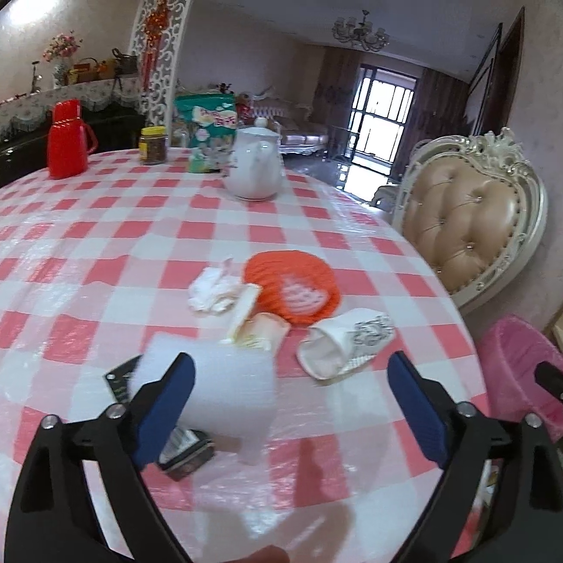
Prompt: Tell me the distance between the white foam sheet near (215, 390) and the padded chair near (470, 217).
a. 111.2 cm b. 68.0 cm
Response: b

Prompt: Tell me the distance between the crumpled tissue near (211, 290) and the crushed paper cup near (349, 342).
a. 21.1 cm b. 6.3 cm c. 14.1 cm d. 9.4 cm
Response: c

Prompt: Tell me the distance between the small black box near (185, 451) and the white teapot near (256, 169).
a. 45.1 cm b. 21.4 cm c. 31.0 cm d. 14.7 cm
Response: a

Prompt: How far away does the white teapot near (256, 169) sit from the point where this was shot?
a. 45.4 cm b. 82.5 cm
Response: a

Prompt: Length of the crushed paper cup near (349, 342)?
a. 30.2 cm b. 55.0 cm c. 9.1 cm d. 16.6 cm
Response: c

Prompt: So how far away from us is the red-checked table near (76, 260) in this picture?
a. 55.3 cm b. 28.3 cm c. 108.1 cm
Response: b

